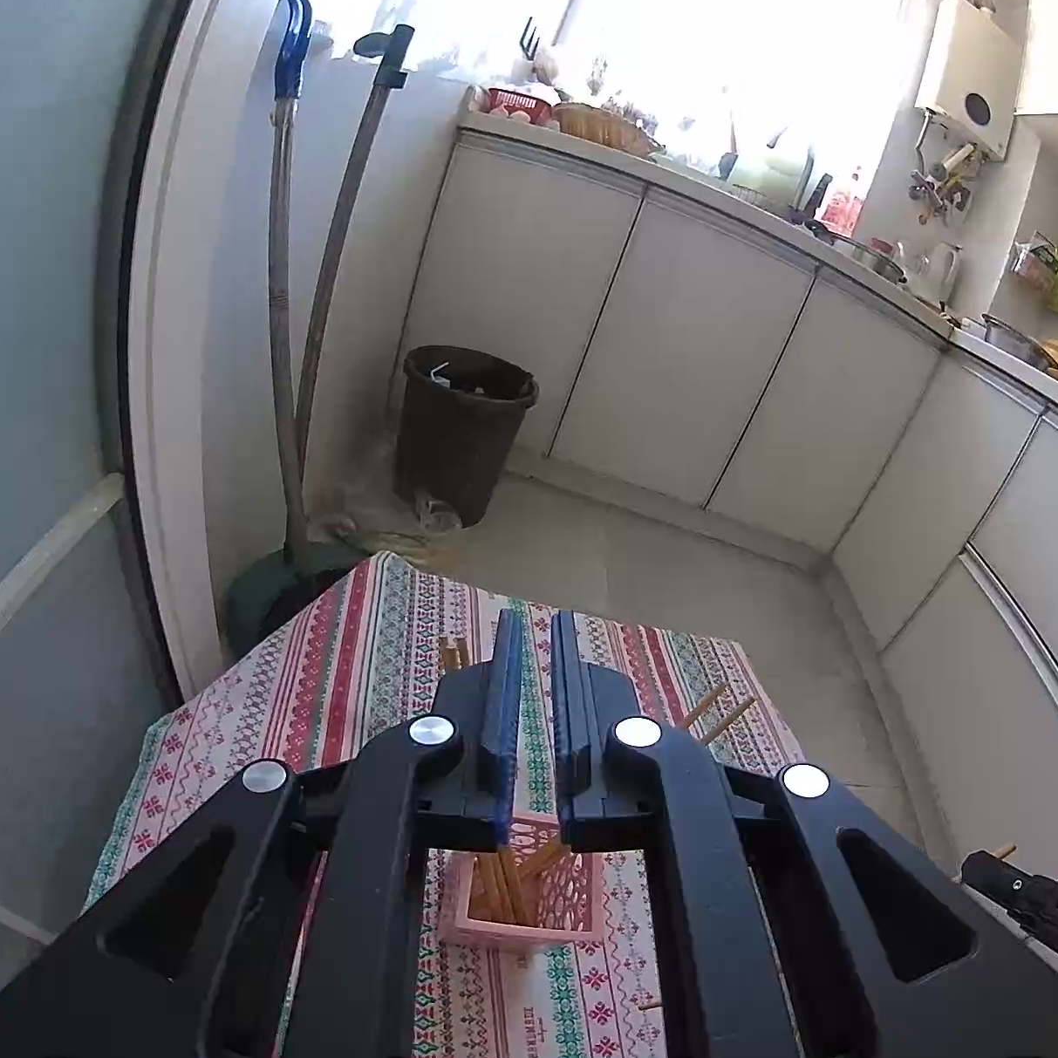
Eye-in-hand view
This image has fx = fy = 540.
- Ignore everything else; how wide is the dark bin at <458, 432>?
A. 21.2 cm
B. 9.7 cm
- A
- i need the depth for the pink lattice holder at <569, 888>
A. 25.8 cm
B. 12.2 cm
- A
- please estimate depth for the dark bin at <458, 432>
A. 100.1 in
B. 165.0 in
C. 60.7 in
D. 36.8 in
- D
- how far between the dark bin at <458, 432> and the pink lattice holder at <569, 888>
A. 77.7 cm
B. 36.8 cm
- A
